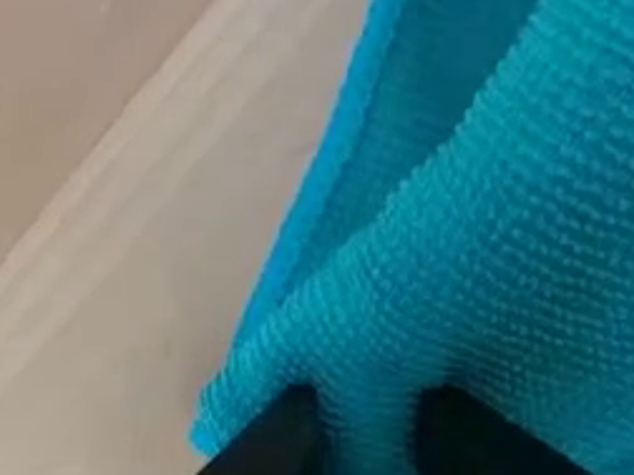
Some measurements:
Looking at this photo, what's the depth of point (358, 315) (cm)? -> 9.8 cm
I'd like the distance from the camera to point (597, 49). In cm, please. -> 9.1 cm
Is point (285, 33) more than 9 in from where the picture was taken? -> no
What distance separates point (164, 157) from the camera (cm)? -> 12.0 cm
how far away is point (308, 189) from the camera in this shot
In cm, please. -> 11.0 cm
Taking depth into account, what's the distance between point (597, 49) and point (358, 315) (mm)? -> 40 mm
